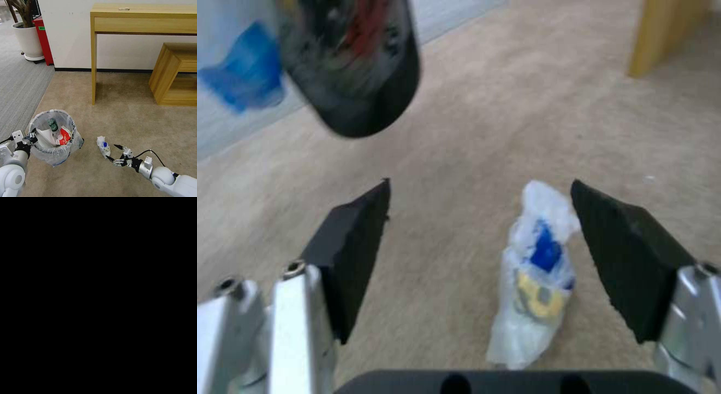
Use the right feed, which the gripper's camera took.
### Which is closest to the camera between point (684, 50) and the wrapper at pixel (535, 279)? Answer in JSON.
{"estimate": "wrapper at pixel (535, 279)"}

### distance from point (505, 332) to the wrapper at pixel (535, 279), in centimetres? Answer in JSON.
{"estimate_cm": 4.7}

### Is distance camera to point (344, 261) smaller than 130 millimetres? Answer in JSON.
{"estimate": true}

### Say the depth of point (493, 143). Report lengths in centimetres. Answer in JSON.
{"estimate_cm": 49.6}

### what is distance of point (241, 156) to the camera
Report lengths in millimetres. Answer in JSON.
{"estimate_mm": 592}

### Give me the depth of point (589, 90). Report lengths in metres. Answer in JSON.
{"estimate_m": 0.562}

